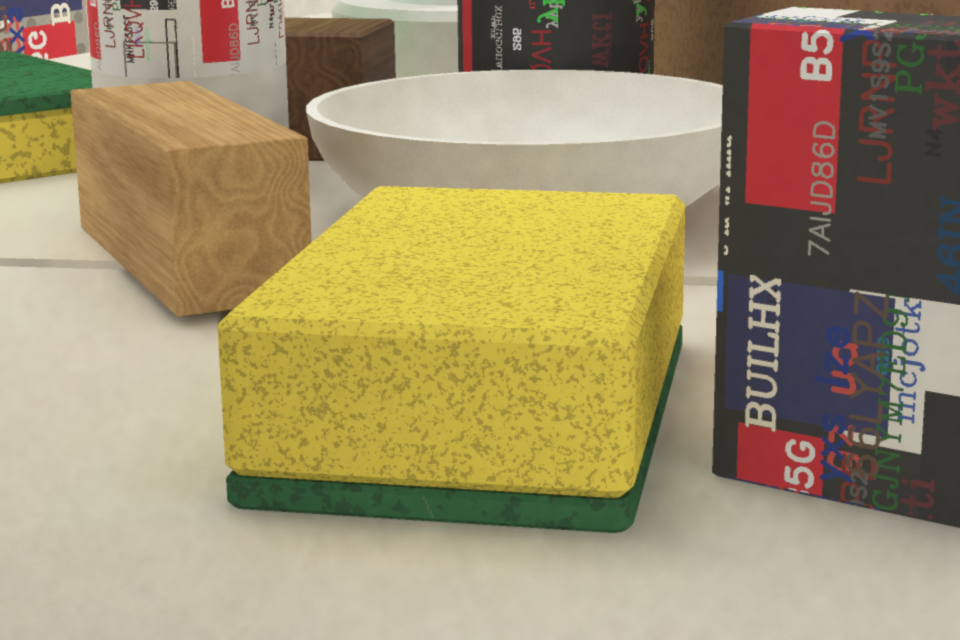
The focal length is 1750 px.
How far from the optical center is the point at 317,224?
0.509 m

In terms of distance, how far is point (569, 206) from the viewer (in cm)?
37.8

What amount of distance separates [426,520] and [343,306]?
4.0 cm

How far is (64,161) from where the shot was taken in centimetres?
58.0

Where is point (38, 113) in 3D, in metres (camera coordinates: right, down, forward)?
(-0.144, -0.067, 0.572)

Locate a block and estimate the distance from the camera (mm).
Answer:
[190, 191], 411 mm

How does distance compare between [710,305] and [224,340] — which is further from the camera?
[710,305]

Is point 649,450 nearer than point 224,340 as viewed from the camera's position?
No

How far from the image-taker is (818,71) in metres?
0.290

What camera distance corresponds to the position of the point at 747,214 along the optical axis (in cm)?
30.4

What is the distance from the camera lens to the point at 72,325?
420 mm

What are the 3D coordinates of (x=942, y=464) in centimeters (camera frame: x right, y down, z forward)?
(7.8, 2.4, 29.5)

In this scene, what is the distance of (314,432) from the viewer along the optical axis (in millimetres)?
301

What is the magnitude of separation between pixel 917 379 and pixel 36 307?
23.3 centimetres

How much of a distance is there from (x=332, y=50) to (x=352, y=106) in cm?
6.5

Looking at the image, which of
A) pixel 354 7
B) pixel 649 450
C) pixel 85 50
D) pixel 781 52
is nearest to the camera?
pixel 781 52

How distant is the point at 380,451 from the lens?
30.0cm

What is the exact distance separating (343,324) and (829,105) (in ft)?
0.292

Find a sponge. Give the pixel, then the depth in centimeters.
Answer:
[460, 360], 29.2 centimeters
